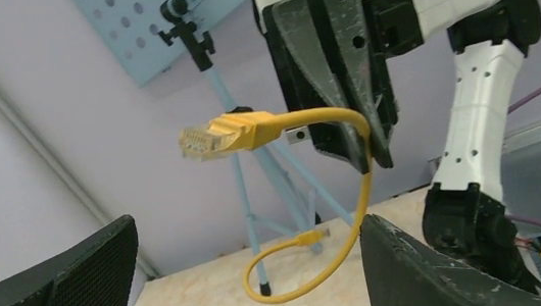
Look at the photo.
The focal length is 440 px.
> I want the one farther from the camera, the surface at (105, 63) or the plug near (212, 138).
surface at (105, 63)
> Judging from the image, how far is the surface at (105, 63) from the surface at (296, 147), in cm? Digits only.
40.8
> Checking: how far is the surface at (54, 156) from my camera right now, in cm? Digits only.
98.1
> Is the surface at (484, 139) in excess of 20 cm from the lens? (Y/N)
Y.
> Checking: how far is the surface at (438, 12) from my camera right now, in cm? Digits only.
46.1
> I need the actual distance from the plug near (212, 138) to the surface at (54, 156), not the on-screen one. Give it in cm. Digits only.
97.9
